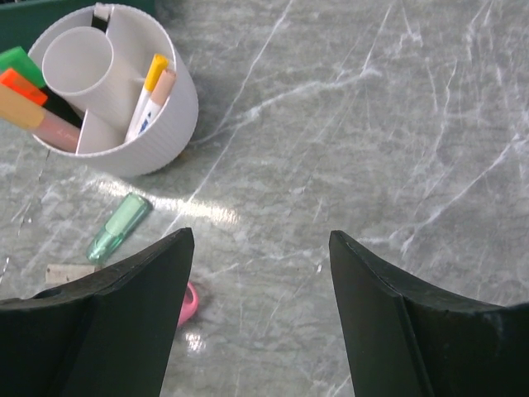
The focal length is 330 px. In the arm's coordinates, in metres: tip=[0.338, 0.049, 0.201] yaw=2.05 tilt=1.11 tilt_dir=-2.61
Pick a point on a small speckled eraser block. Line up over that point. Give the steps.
Small speckled eraser block: pixel (59, 275)
Spot straight below the gripper: (286, 256)
Error right in the picture: about -0.238 m
Error up in the picture: about -0.020 m
Picture right, in the arm's axes = (cos(yaw), sin(yaw)) = (cos(2.05), sin(2.05)) = (-0.461, 0.887)
Picture up, in the arm's axes = (-sin(yaw), cos(yaw)) = (-0.887, -0.461)
Move = error right * picture right + error up * picture up = -0.238 * (-0.461, 0.887) + (-0.020) * (-0.887, -0.461) = (0.127, -0.202) m
New position = tip + move = (0.338, 0.049) + (0.127, -0.202) = (0.465, -0.153) m
Distance to move = sqrt(0.127^2 + (-0.202)^2) = 0.239 m
Lined up before moving (within 0.02 m)? 0.239 >= 0.02, so no
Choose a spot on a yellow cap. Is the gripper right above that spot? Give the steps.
Yellow cap: pixel (160, 62)
Spot straight below the gripper: (286, 256)
Error right in the picture: about -0.093 m
Error up in the picture: about 0.147 m
Picture right, in the arm's axes = (cos(yaw), sin(yaw)) = (cos(2.05), sin(2.05)) = (-0.461, 0.887)
Picture up, in the arm's axes = (-sin(yaw), cos(yaw)) = (-0.887, -0.461)
Move = error right * picture right + error up * picture up = -0.093 * (-0.461, 0.887) + 0.147 * (-0.887, -0.461) = (-0.088, -0.150) m
New position = tip + move = (0.338, 0.049) + (-0.088, -0.150) = (0.250, -0.101) m
Distance to move = sqrt((-0.088)^2 + (-0.150)^2) = 0.174 m
Lined up (within 0.02 m)? 0.174 >= 0.02, so no
